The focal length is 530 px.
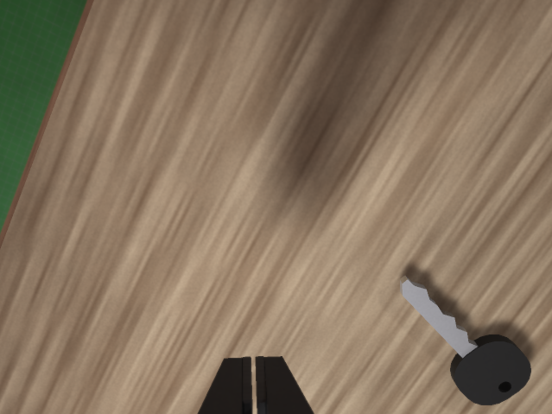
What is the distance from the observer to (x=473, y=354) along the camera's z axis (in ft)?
0.533

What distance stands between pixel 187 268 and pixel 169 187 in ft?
0.082

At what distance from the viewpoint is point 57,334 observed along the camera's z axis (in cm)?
15.8

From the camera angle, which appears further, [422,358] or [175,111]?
[422,358]

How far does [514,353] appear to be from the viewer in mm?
163

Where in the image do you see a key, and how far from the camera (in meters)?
(475, 356), 0.163 meters

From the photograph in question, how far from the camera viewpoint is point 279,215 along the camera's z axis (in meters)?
0.149

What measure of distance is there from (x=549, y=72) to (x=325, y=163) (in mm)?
61

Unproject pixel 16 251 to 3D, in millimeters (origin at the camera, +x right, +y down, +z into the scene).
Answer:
(-74, 13, 148)

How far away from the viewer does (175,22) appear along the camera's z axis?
0.428ft

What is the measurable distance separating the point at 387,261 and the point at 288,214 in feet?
0.106

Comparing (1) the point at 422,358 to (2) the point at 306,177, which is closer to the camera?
(2) the point at 306,177

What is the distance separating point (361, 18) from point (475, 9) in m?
0.028

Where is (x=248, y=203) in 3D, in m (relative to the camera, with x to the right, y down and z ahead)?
(-0.008, -0.001, 0.147)

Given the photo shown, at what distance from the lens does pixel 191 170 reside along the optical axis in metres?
0.143

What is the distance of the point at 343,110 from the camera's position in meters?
0.140

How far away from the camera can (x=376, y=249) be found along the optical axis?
154mm
